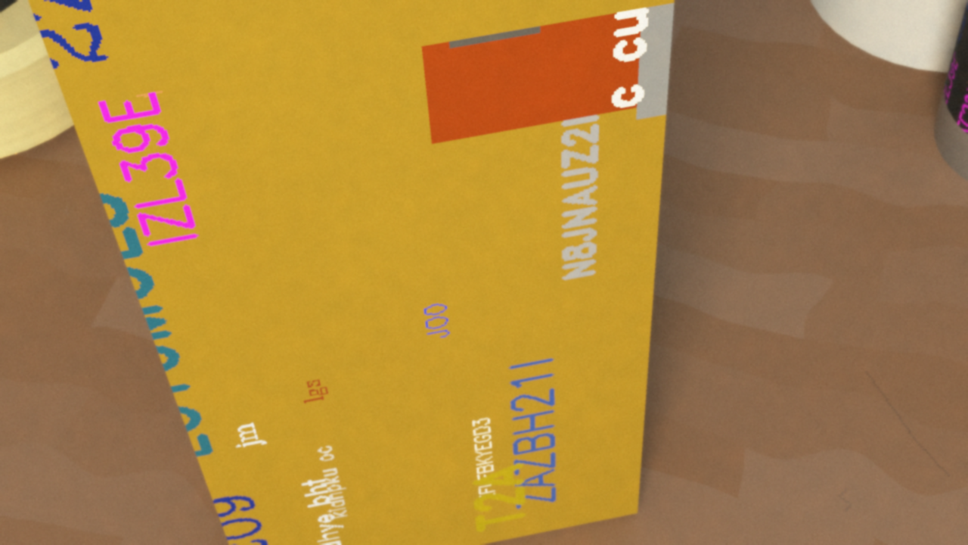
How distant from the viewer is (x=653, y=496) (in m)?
0.347

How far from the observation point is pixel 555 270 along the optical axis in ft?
0.879

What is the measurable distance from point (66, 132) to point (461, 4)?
9.48 inches

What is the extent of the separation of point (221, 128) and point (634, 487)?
14.8cm

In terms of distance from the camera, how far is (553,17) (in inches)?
8.71

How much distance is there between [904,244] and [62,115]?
23.0cm

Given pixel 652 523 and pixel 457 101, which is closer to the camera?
pixel 457 101

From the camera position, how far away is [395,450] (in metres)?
0.303

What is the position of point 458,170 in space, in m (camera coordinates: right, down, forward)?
(-0.004, -0.016, 0.243)

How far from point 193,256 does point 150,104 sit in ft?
0.114

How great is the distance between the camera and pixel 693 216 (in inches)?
15.68

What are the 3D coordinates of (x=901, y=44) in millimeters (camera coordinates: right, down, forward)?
(117, -64, 424)

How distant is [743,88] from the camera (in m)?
0.426

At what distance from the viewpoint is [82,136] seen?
22.1 cm

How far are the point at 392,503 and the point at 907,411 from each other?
5.00 inches

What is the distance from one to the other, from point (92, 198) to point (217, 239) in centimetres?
18.0

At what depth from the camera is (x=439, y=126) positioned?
0.234 m

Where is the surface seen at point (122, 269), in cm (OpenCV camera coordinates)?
(-9.4, -0.1, 39.6)

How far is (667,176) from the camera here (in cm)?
40.7

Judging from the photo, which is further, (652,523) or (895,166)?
(895,166)

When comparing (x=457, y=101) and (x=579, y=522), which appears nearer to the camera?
(x=457, y=101)

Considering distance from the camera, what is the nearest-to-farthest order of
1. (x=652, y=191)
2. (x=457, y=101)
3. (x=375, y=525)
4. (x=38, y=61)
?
(x=457, y=101) < (x=652, y=191) < (x=375, y=525) < (x=38, y=61)

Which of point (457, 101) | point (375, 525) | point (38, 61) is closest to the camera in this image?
point (457, 101)
